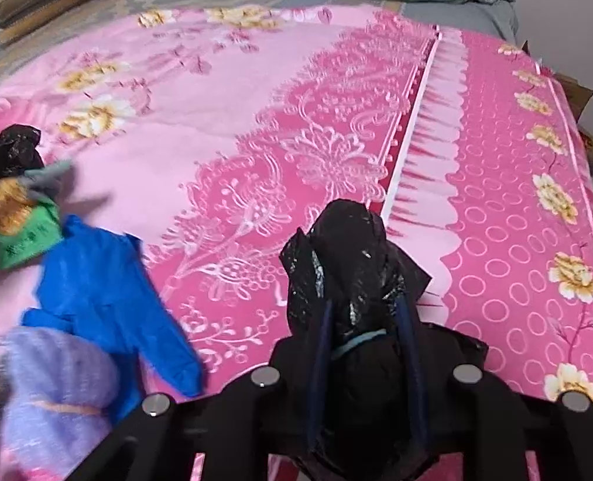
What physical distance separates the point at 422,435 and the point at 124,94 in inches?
16.64

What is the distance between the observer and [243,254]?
8.25 inches

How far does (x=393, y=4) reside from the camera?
0.766 meters

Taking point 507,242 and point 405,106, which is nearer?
point 507,242

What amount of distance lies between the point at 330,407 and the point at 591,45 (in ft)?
5.351

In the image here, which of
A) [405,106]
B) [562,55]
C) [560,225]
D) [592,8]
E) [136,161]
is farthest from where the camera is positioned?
[562,55]

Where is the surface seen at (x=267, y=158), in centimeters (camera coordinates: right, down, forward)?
(-2.3, -6.0, 26.2)

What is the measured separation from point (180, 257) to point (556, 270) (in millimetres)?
241

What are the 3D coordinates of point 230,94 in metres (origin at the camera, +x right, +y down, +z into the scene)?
(-0.070, -0.143, 0.335)

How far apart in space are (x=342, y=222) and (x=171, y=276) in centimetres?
11.2

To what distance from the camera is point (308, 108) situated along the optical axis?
311 millimetres

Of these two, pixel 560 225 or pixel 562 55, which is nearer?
pixel 560 225

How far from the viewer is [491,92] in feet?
1.120

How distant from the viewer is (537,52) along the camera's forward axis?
1073mm

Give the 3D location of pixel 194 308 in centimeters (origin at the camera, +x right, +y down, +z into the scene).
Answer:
(-5.7, 3.7, 18.9)

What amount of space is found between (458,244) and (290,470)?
0.160m

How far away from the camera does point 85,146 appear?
0.294 meters

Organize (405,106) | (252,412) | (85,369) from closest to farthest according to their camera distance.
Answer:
(252,412) → (85,369) → (405,106)

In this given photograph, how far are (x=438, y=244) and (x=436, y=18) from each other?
0.758m

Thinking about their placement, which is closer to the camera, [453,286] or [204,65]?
[453,286]

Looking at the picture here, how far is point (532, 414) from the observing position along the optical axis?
0.060 m

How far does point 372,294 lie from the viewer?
4.81 inches

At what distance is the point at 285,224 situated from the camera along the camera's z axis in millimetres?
223
